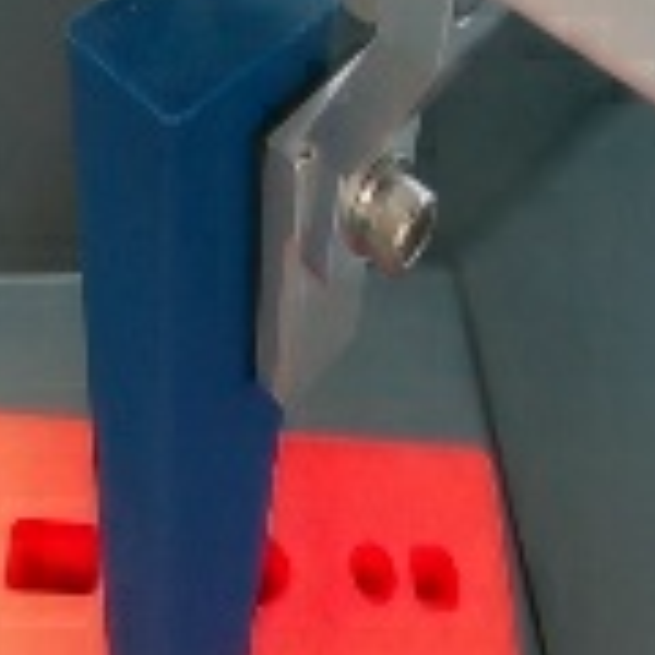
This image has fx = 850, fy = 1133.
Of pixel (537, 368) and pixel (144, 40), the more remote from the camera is pixel (537, 368).
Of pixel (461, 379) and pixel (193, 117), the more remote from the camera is pixel (461, 379).
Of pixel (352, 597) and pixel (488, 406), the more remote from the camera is pixel (488, 406).
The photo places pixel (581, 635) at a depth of 386 millimetres.
